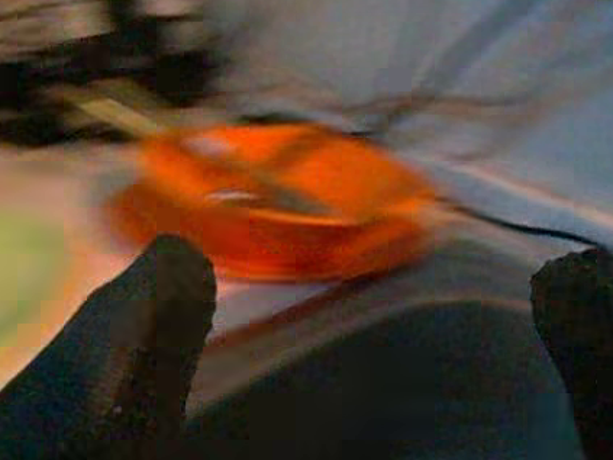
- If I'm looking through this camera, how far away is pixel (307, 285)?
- About 36.7 centimeters from the camera.
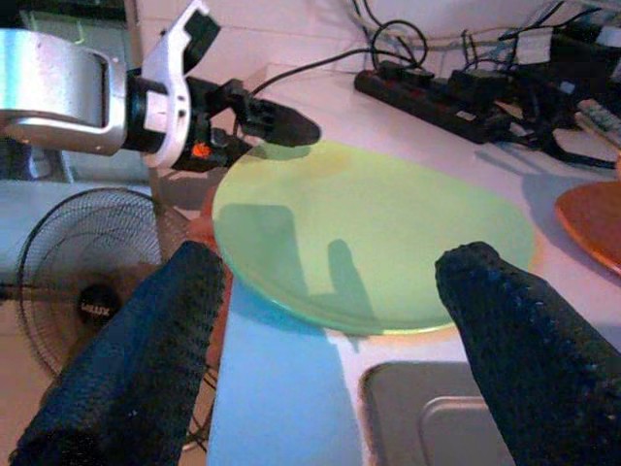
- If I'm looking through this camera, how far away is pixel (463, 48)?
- About 67.1 centimeters from the camera.
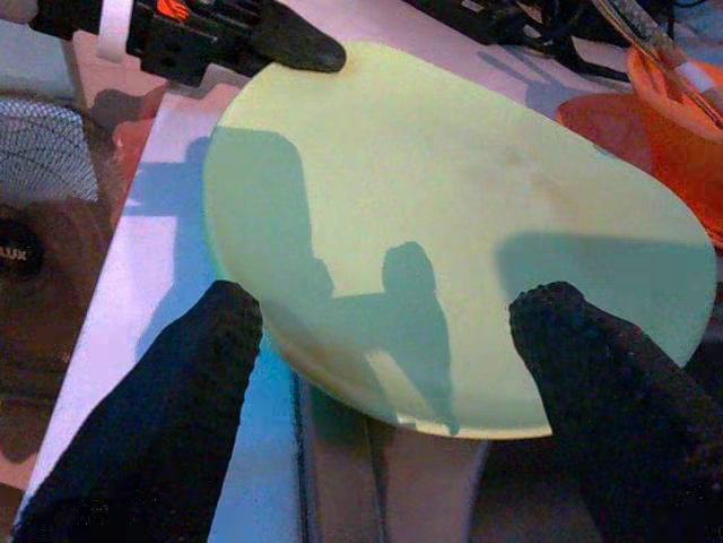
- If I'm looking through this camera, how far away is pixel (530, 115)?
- About 24.9 centimeters from the camera.
